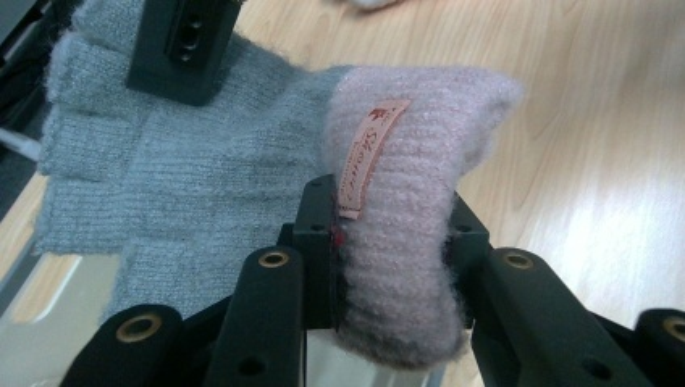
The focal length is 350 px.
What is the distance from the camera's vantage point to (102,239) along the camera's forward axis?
11.2 centimetres

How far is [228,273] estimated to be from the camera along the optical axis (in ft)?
0.362

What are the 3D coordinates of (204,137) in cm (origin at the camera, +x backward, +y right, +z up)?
(-11.9, -4.7, 1.9)

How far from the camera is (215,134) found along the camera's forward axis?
12.0cm

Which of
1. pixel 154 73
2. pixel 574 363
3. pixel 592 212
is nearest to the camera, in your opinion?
pixel 574 363

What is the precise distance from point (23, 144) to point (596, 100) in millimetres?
1730

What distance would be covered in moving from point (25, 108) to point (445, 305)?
6.290ft

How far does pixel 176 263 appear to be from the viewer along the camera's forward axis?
0.109m

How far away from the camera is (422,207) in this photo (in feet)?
0.251

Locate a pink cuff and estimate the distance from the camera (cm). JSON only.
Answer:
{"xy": [404, 145], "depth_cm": 8.2}

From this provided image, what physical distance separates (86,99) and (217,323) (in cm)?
11.0

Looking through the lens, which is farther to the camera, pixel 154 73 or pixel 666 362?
pixel 154 73

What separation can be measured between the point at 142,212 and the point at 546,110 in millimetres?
281

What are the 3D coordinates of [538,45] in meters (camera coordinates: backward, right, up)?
(-0.292, 0.165, 0.124)

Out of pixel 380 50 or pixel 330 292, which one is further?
pixel 380 50

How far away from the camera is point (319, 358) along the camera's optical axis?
235 millimetres

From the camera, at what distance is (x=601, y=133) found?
0.253 meters

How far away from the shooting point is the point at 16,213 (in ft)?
1.213
